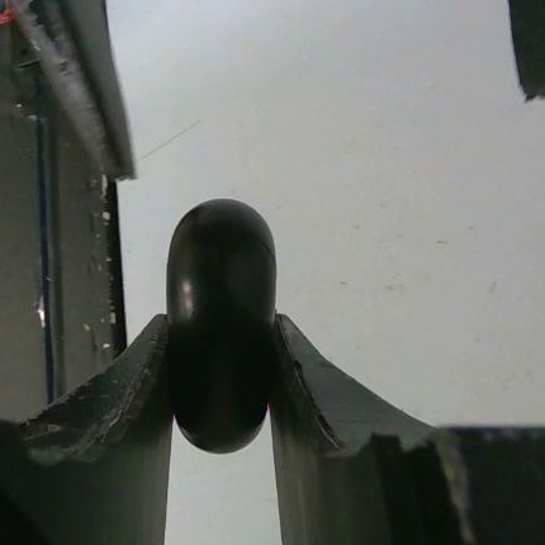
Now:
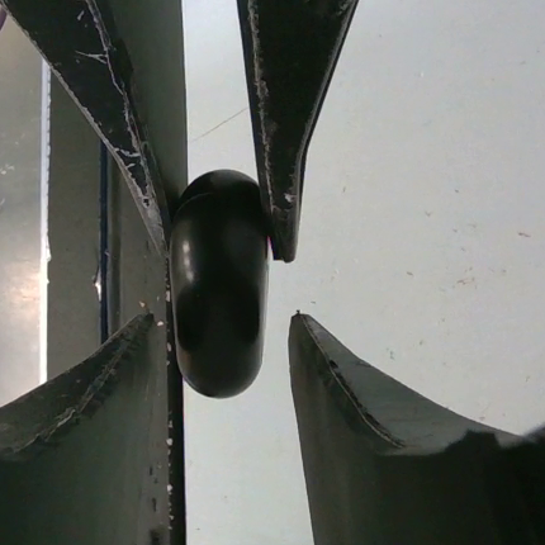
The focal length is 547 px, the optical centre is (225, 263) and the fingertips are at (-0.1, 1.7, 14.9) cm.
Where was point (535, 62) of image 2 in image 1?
[444, 86]
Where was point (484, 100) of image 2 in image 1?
[402, 121]
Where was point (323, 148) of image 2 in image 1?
[258, 168]
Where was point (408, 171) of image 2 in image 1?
[337, 188]
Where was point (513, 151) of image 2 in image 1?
[430, 167]
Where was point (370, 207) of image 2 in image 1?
[304, 222]
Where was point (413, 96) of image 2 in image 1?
[338, 118]
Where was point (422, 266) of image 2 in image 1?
[354, 276]
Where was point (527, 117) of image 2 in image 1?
[440, 136]
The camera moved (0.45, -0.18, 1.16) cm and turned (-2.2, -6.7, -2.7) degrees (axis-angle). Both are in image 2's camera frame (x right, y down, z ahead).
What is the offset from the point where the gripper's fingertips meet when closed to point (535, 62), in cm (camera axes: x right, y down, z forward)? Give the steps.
Same point in image 1: (444, 86)
Lens distortion: small
With the camera's turn undone = (444, 86) rotated by (2.2, 6.7, 2.7) degrees = (535, 64)
Disparity in y = 64 - 62 = 2 px, too small to triangulate
Depth: about 29.2 cm
Right of the camera: about 16.8 cm
Down from the camera: about -10.9 cm
Offset = (right, down, depth) - fingertips = (16.8, -10.9, 29.2) - (-0.1, 1.7, 14.9) = (16.9, -12.6, 14.3) cm
Between the fingers? no
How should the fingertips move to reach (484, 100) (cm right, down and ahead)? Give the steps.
Same point in image 1: (402, 121)
Lens distortion: small
With the camera's turn undone = (402, 121) rotated by (2.2, 6.7, 2.7) degrees = (486, 102)
Disparity in x = 486 - 484 = 2 px, too small to triangulate
Depth: about 30.3 cm
Right of the camera: about 14.5 cm
Down from the camera: about -9.1 cm
Offset = (right, down, depth) - fingertips = (14.5, -9.1, 30.3) - (-0.1, 1.7, 14.9) = (14.6, -10.8, 15.4) cm
Between the fingers? no
